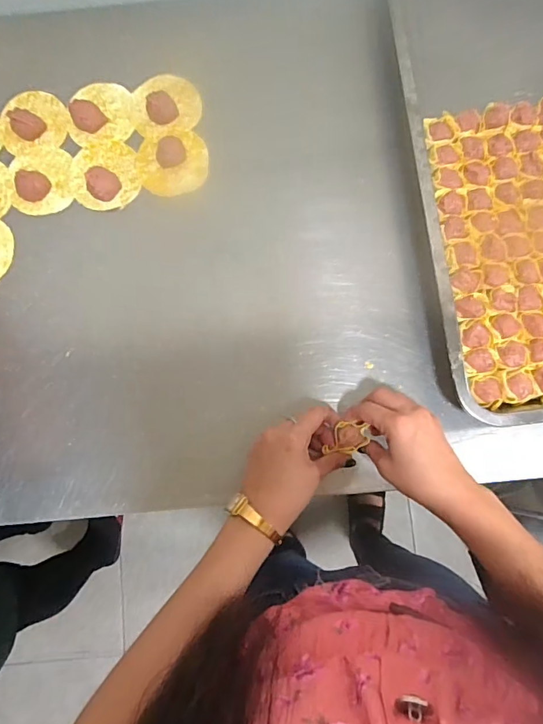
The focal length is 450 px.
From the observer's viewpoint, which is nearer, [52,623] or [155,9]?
[155,9]

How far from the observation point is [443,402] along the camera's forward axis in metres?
0.482

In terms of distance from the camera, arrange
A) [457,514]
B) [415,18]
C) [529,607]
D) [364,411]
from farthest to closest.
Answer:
[415,18] > [364,411] > [457,514] > [529,607]

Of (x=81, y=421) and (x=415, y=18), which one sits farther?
(x=415, y=18)

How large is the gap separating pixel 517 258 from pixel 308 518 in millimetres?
936

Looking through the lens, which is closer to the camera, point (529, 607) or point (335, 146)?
point (529, 607)

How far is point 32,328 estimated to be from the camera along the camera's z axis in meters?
0.504

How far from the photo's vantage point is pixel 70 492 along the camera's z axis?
0.470 metres

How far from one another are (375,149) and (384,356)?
273 mm

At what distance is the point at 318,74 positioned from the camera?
605 mm

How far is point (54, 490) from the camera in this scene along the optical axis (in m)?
0.469

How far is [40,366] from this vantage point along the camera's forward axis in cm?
49.8

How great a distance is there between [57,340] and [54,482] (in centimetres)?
15.4

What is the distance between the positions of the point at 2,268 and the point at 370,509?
1013 millimetres

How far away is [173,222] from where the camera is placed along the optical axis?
0.514 metres

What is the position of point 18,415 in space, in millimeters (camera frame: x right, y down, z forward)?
(-273, 59, 487)

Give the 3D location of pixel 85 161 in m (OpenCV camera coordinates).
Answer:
(-0.215, -0.231, 0.531)

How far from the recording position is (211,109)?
612 mm

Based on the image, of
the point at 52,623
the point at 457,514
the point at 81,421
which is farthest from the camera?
the point at 52,623

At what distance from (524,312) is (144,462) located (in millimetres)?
418

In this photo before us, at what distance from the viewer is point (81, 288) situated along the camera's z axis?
0.505 m

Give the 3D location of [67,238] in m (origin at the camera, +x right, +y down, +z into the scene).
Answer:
(-0.230, -0.138, 0.515)

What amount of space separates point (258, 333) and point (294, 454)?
149mm
